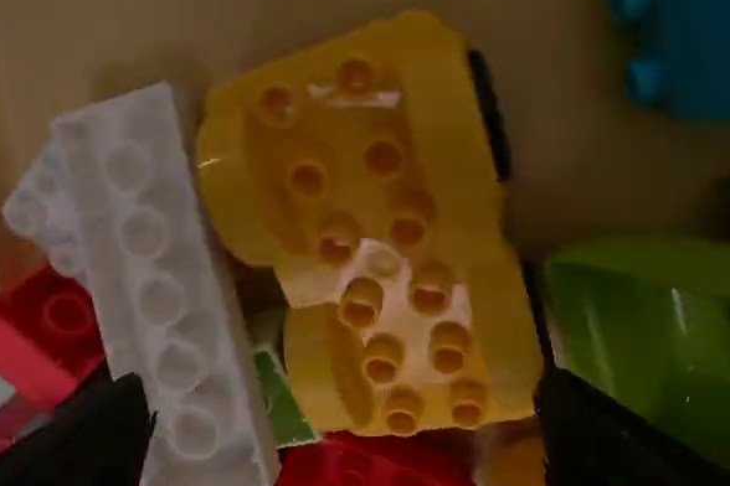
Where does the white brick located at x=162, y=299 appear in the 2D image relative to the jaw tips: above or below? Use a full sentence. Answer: In the 2D image, the white brick located at x=162, y=299 is above the jaw tips.
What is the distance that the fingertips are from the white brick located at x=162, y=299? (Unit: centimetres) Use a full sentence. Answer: The gap from the gripper tips to the white brick located at x=162, y=299 is around 5.2cm.
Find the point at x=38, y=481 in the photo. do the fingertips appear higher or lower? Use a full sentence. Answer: In the photo, the fingertips appear higher than the point at x=38, y=481.
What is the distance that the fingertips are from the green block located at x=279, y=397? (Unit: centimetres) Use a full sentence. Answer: The gap from the gripper tips to the green block located at x=279, y=397 is around 2.8cm.
